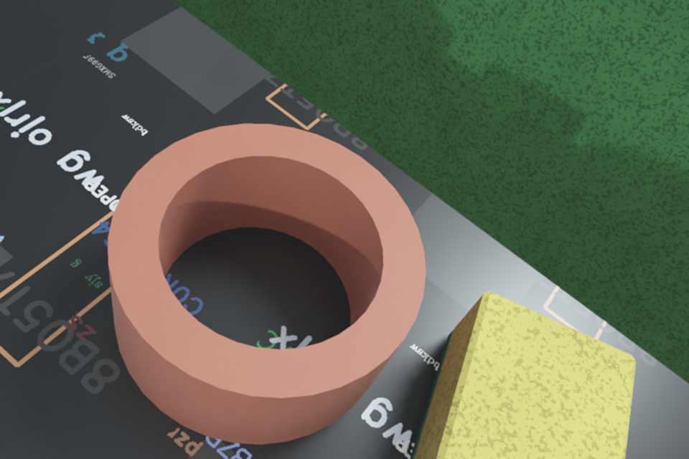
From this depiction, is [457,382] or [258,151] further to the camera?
[258,151]

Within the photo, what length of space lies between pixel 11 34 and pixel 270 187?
0.153 metres

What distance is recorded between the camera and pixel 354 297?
27.3 centimetres

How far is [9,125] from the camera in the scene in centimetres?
29.0

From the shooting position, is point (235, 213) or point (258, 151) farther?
point (235, 213)

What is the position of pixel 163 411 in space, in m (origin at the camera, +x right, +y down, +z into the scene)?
(-0.063, 0.063, 0.238)

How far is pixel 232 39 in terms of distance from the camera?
0.698 meters

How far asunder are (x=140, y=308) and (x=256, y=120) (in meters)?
0.139

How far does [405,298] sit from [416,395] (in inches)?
2.12

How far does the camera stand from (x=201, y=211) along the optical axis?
263mm

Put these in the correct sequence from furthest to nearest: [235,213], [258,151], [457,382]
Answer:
[235,213] → [258,151] → [457,382]

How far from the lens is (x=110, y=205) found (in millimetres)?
280

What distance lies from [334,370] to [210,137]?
0.097m

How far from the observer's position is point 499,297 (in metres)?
0.251

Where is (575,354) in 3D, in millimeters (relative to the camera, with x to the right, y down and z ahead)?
(83, 45, 245)

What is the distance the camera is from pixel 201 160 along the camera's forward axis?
243 millimetres

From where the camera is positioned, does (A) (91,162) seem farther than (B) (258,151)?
Yes

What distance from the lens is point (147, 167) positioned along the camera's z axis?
236mm

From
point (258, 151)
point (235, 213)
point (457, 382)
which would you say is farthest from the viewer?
point (235, 213)

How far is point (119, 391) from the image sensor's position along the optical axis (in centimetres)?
24.0

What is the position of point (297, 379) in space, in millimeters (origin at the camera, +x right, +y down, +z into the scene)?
(-14, 45, 207)

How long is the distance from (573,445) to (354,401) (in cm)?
7.5

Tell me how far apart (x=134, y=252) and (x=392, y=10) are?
0.398 m
